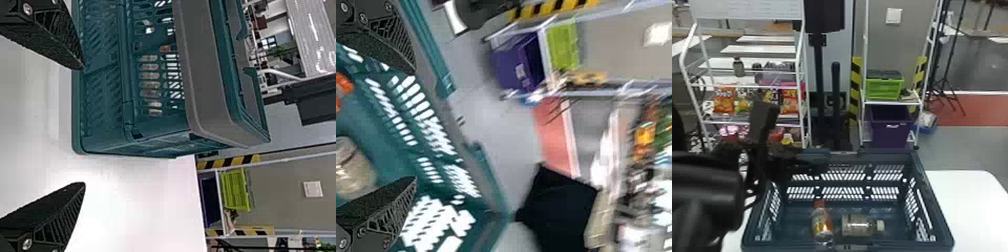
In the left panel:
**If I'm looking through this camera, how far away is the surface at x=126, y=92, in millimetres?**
305

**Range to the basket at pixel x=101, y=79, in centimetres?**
34.7

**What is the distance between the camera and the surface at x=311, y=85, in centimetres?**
129.4

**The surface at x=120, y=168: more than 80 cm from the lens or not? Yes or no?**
No.

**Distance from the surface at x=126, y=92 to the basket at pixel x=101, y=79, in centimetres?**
6.7

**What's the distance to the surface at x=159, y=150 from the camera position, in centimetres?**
46.0

